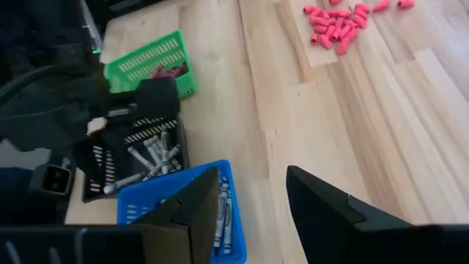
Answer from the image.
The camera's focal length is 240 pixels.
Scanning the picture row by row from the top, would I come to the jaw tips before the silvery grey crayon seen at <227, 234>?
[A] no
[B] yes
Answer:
B
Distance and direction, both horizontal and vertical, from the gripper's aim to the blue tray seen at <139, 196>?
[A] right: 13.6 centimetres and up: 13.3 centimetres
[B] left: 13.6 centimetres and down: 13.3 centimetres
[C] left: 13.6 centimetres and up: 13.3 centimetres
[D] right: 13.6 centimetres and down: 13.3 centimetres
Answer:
B
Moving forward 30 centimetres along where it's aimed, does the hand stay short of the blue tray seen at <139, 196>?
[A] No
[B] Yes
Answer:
A
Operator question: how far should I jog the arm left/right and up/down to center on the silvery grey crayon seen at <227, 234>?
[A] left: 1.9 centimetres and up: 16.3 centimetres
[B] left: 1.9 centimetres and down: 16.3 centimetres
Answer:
B
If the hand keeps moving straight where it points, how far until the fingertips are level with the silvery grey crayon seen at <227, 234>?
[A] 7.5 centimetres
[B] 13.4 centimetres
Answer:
B
